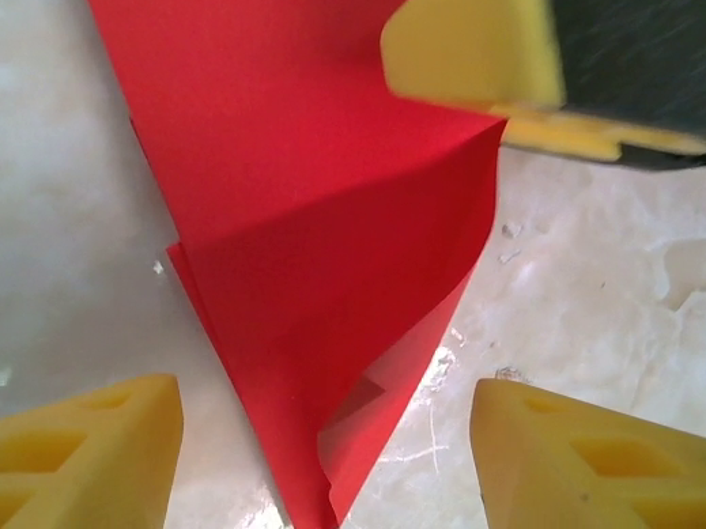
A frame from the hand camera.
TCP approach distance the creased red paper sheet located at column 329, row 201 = 2.8 inches
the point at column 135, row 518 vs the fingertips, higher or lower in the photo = lower
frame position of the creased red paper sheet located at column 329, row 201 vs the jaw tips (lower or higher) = higher
